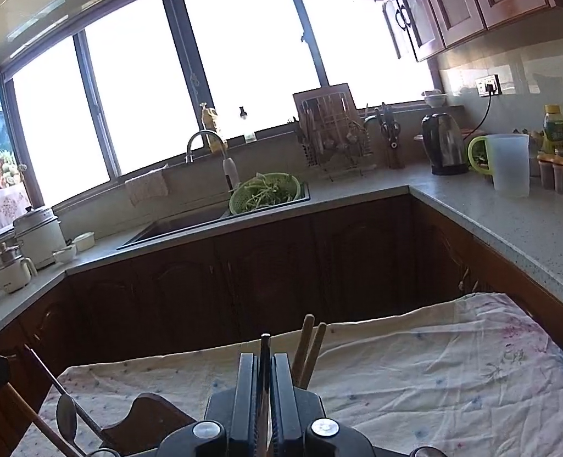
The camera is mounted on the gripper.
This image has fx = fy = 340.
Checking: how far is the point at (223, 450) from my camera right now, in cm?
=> About 6.9 cm.
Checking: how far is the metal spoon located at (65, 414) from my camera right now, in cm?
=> About 17.4 cm.
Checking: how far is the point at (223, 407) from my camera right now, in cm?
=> About 8.6 cm.
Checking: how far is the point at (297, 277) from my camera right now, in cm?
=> About 121.7 cm.
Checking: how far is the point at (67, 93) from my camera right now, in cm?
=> About 176.1 cm.
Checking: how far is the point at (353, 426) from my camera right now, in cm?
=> About 31.2 cm.
